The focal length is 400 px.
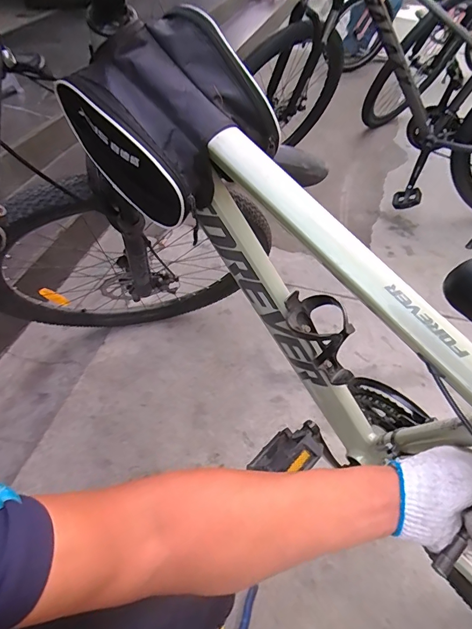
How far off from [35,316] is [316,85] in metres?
1.322

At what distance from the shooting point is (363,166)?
1.768 metres

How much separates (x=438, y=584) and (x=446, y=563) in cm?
54.0

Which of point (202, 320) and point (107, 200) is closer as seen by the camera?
point (107, 200)

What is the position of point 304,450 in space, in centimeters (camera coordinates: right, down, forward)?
(8.0, 15.9, 47.1)

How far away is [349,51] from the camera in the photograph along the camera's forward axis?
243.5 centimetres

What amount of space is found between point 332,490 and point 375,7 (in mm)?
1322

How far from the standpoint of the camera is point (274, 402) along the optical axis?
105.7 cm

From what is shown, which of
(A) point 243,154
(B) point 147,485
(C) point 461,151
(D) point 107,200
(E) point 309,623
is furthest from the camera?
(C) point 461,151

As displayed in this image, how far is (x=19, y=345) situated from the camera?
1160 mm

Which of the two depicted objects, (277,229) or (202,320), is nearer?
(202,320)

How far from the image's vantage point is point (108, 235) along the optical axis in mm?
1576

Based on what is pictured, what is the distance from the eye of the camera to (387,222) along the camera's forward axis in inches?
60.89

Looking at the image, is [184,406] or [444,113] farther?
[444,113]

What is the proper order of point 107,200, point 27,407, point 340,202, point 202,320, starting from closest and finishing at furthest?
point 107,200
point 27,407
point 202,320
point 340,202

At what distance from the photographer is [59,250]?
1.463 metres

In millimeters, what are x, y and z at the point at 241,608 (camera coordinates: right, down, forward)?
(10, 537, 732)

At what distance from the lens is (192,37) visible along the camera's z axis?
0.404 meters

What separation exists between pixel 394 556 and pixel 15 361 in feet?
3.487

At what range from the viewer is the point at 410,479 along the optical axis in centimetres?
36.6

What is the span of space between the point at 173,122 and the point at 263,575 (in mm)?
421

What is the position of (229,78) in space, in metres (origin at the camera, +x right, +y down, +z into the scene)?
(-0.006, -0.242, 0.407)

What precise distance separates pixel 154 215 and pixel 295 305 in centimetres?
20.8
